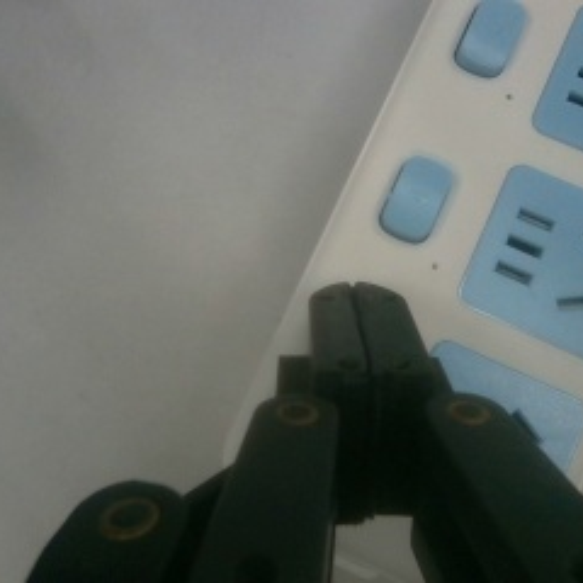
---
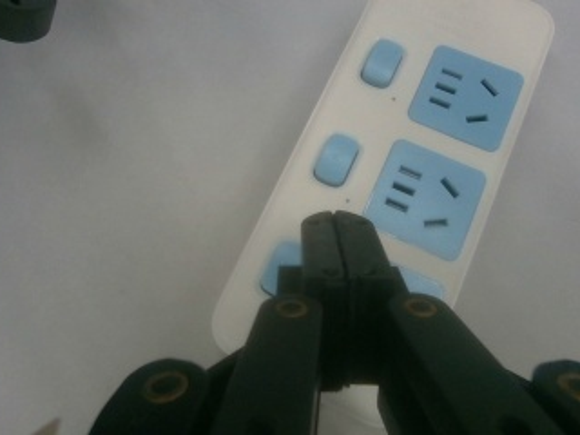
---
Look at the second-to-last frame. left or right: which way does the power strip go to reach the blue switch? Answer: Left
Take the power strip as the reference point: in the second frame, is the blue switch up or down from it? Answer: Up
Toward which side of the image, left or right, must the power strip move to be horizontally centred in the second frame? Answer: Left
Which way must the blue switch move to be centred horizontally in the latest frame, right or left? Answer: Left
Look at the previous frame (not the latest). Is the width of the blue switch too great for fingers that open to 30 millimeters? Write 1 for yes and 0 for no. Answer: 0
